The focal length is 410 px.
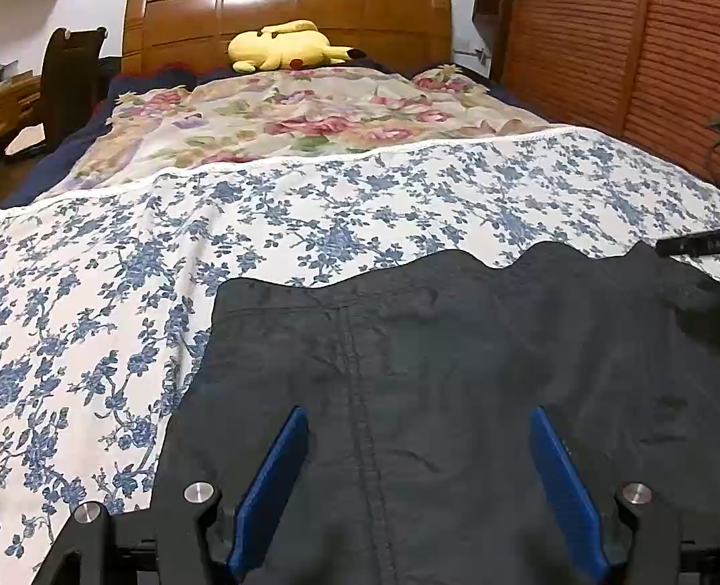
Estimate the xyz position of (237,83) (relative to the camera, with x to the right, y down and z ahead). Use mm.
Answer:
(-418, -677, 1192)

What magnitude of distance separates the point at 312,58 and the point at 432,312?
4.392 ft

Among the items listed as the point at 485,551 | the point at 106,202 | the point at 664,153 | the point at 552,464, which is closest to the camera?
the point at 552,464

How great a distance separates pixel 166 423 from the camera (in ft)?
0.735

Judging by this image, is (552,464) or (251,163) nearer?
(552,464)

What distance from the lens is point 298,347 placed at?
263 millimetres

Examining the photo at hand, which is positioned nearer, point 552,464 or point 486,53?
point 552,464

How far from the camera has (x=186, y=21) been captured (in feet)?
4.060

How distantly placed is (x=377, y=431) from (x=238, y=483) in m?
0.142

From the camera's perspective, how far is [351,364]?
252 millimetres

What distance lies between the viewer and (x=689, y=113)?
0.665 m

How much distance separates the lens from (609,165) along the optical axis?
61.2 centimetres

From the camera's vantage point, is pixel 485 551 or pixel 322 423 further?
pixel 322 423

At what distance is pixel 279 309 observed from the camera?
29.1cm

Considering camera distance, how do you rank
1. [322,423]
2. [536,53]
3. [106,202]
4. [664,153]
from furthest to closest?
[536,53], [664,153], [106,202], [322,423]

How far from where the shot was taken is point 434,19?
1.477 meters

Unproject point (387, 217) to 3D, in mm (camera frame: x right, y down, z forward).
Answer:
(30, -85, 462)

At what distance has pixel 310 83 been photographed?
1195 mm

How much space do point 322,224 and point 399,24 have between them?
57.05 inches

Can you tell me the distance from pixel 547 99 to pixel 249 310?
50.85 inches

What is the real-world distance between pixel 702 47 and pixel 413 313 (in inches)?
37.92

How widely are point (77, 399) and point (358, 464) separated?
0.203 meters

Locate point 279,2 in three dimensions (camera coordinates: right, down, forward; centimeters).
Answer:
(-35.2, -112.0, 130.2)
